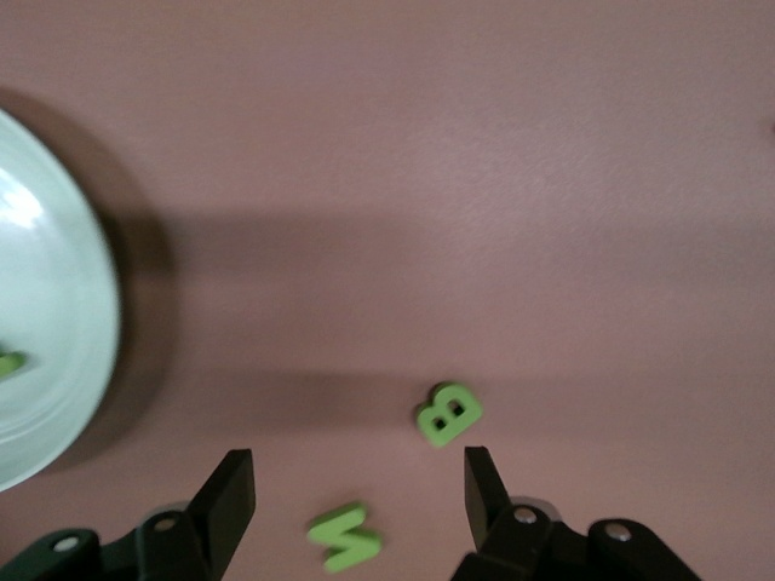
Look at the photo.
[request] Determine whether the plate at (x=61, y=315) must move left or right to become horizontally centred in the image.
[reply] right
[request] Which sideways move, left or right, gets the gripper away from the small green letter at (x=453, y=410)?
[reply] left
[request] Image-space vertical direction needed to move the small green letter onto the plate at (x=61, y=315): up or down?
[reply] up
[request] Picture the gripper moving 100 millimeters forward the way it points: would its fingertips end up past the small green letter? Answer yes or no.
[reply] yes
